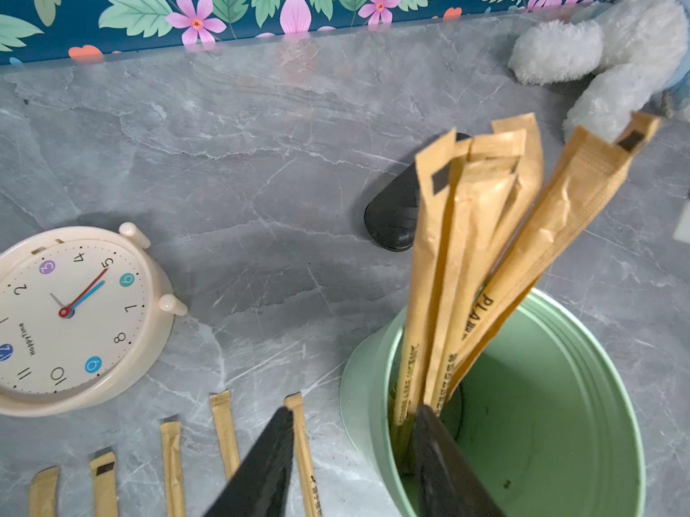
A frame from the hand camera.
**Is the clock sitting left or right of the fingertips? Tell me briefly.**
The clock? left.

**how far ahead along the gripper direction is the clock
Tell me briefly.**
Approximately 107 mm.

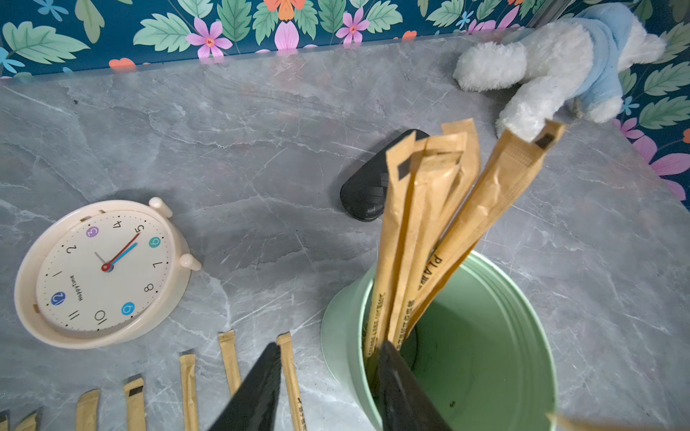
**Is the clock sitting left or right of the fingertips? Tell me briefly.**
The clock? left.

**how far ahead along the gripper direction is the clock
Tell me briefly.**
Approximately 115 mm.

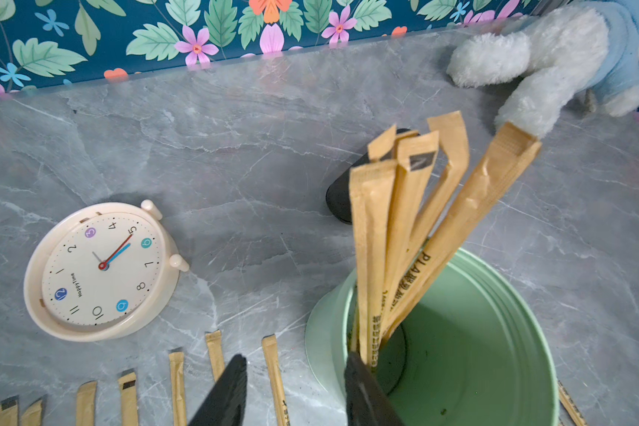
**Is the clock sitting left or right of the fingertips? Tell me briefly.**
The clock? left.

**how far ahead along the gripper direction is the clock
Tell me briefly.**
Approximately 134 mm.

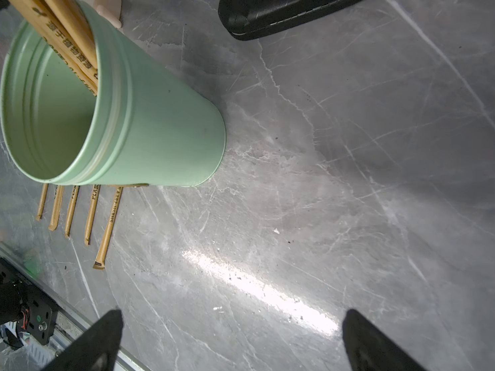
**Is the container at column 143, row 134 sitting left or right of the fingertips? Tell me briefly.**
The container? left.

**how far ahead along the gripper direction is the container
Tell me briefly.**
Approximately 82 mm.

